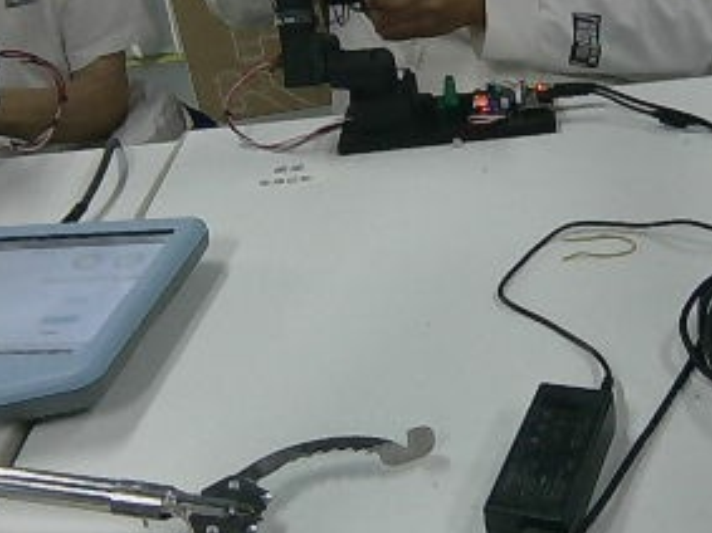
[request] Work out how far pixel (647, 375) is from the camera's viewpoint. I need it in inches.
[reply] 30.0 in.
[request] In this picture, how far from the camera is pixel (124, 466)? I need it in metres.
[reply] 0.809 m.
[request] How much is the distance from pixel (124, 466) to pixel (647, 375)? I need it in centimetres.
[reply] 35.5 cm.
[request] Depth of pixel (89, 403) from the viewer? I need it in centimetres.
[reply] 84.5 cm.
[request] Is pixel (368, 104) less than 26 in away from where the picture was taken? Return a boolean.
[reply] False
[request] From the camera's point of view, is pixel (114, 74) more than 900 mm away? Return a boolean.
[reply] True
